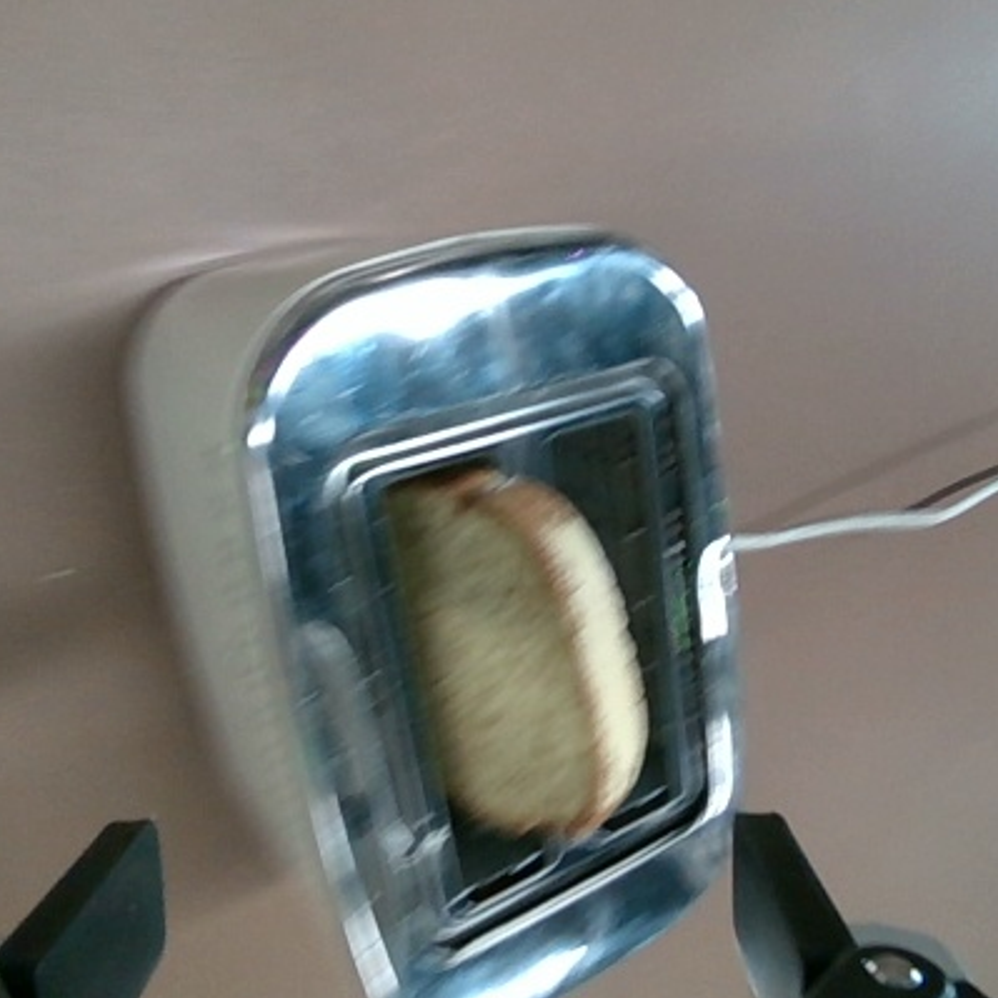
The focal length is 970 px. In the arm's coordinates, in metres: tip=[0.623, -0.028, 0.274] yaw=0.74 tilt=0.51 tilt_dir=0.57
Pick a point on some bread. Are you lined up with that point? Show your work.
Bread: pixel (521, 654)
Going straight down, the gripper lands at: (281, 646)
Error right in the picture ~ 0.058 m
Error up in the picture ~ -0.005 m
Picture right, in the arm's axes = (cos(yaw), sin(yaw)) = (cos(0.74), sin(0.74)) = (0.738, 0.674)
Picture up, in the arm's axes = (-sin(yaw), cos(yaw)) = (-0.674, 0.738)
Move = error right * picture right + error up * picture up = 0.058 * (0.738, 0.674) + (-0.005) * (-0.674, 0.738) = (0.046, 0.035) m
Target = tip + move = (0.623, -0.028) + (0.046, 0.035) = (0.669, 0.007) m
Length of the move = sqrt(0.046**2 + 0.035**2) = 0.058 m
Lined up (within 0.02 m)? 0.058 >= 0.02, so no
